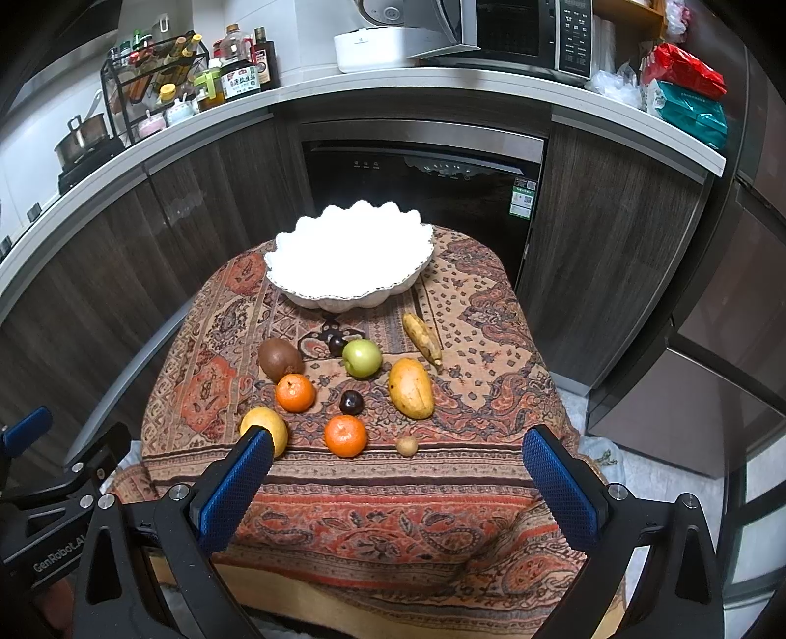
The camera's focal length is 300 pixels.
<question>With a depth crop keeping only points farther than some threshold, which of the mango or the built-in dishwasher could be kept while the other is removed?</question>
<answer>The built-in dishwasher</answer>
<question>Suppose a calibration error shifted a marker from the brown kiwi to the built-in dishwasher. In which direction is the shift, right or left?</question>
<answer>Right</answer>
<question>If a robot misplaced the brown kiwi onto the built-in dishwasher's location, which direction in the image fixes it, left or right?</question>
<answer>Left</answer>
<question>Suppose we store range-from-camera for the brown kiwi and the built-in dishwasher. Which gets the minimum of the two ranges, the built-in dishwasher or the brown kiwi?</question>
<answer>The brown kiwi</answer>
